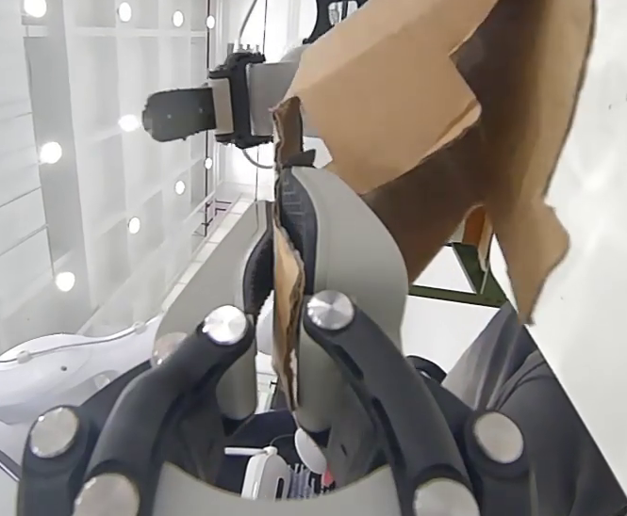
Say the depth of pixel (89, 121). No need to be exact.
14 feet.

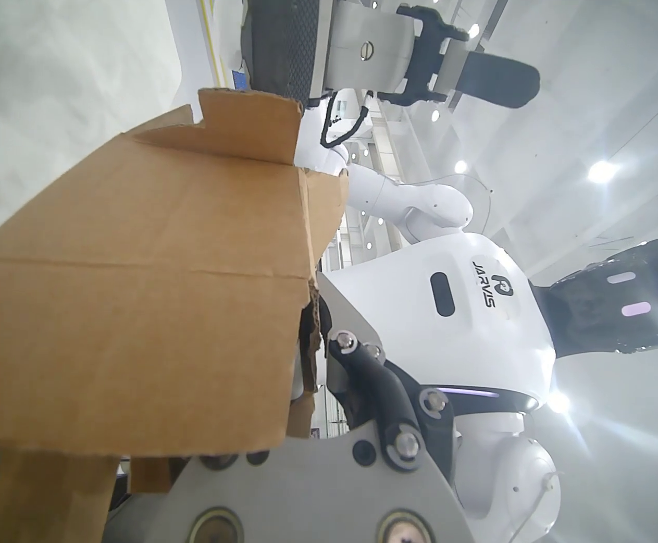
Say the depth of pixel (562, 136). No need to be exact.
11 feet.

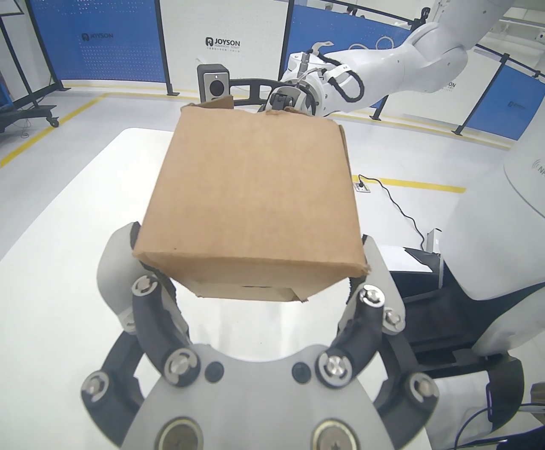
Say the depth of pixel (178, 39). No need to be exact.
7 feet.

